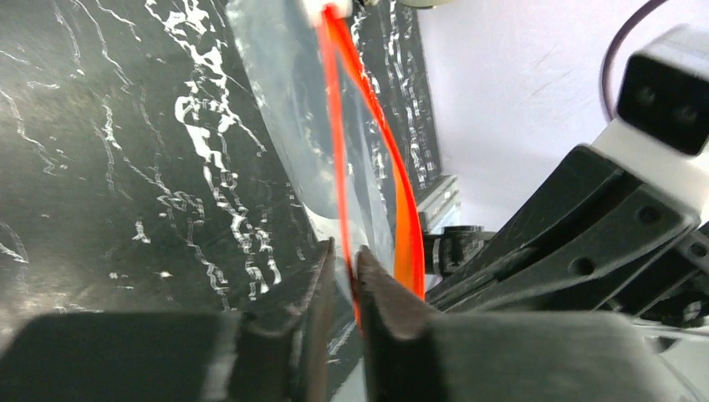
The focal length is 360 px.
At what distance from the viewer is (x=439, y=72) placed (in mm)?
712

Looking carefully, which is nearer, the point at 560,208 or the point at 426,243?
the point at 560,208

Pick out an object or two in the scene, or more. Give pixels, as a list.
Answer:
- zipper (337,151)

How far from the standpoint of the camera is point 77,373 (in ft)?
0.101

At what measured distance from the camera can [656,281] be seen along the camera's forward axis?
0.164m

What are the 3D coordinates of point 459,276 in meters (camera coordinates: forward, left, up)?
(0.166, -0.051, -0.033)

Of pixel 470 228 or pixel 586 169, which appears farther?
pixel 470 228

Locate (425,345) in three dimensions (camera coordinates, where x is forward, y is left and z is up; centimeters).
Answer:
(3.4, -0.7, -1.3)

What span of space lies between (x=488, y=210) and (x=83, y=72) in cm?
72.4

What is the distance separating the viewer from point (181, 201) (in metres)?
0.270

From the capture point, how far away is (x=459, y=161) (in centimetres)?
75.8

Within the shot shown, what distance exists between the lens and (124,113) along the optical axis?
0.779 ft

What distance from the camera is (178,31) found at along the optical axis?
0.889 ft

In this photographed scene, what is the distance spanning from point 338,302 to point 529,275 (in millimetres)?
306

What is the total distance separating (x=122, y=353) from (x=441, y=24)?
766 mm

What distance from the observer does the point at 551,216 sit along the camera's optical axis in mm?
168

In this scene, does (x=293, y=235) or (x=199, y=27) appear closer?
(x=199, y=27)

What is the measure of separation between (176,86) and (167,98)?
13 mm
